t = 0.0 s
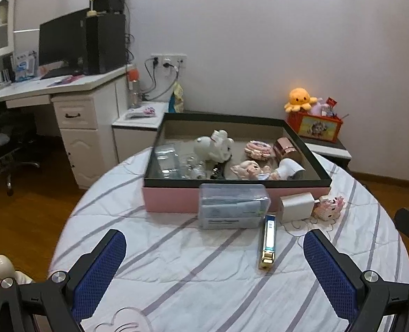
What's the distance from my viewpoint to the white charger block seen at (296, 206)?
It's about 11.0 inches away.
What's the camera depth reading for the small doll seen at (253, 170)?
Estimated at 12.6 inches.
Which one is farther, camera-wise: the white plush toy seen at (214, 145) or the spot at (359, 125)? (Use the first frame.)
The spot at (359, 125).
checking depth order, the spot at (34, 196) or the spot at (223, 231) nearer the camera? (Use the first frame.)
The spot at (223, 231) is nearer.
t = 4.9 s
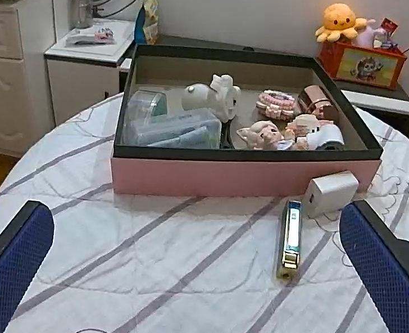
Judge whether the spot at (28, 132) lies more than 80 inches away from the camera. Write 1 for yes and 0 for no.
0
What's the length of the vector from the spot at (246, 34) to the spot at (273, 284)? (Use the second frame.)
Approximately 51.8 inches.
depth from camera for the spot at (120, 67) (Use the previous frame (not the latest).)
I'd say 47.2 inches.
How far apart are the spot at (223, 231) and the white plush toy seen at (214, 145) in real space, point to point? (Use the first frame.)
It's about 5.8 inches.
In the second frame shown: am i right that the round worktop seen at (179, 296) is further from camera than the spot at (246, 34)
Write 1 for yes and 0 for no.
0
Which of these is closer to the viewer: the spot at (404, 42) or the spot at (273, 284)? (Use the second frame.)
Looks like the spot at (273, 284).
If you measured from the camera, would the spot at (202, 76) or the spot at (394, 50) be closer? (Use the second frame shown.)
I'd say the spot at (202, 76).
